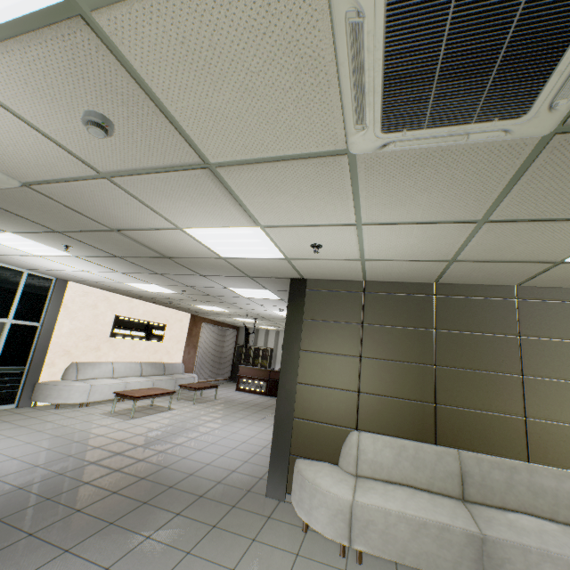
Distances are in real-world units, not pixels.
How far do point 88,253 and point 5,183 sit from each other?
2.39m

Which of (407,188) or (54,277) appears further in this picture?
(54,277)

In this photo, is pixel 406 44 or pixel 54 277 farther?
pixel 54 277

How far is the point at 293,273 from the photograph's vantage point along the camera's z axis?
4605 millimetres

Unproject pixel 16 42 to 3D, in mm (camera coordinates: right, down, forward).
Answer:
(-1242, -1123, 1318)

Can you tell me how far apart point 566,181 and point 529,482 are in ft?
11.1

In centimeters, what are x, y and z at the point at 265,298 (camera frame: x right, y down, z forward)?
(-48, 35, 716)

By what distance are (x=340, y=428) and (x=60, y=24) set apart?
463 centimetres

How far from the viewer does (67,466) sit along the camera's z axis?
4324mm

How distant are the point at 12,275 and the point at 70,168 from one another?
6.57 meters

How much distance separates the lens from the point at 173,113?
1.63m

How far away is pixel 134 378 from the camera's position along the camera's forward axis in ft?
31.2

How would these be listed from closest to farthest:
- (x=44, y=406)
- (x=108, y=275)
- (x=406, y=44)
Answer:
(x=406, y=44) → (x=108, y=275) → (x=44, y=406)

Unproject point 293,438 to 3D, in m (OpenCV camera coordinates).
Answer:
(0.13, 2.29, 4.24)

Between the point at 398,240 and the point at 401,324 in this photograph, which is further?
the point at 401,324

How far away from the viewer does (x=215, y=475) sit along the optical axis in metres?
4.61

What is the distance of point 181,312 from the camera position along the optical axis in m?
12.6

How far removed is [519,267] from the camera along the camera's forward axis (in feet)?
10.7

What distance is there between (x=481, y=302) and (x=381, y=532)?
308 cm

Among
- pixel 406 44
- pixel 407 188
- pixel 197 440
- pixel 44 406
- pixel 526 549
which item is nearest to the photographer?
pixel 406 44

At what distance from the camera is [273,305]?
7.94 metres

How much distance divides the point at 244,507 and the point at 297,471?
34.1 inches

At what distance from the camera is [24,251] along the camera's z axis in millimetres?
5266
